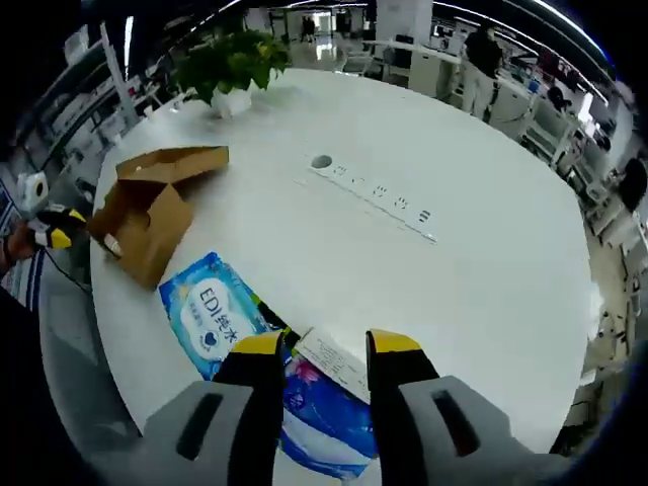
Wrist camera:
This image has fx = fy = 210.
The range from the camera to pixel (207, 196) is 0.373m.
The vector from pixel (332, 312) to pixel (344, 271) has a length of 0.055m.
Along the camera's viewing axis, pixel (344, 271) is 0.271m out.
Seen from the camera, pixel (332, 312) lies at a depth of 0.244m.
The distance from pixel (398, 81) to pixel (229, 245) is 3.860m.
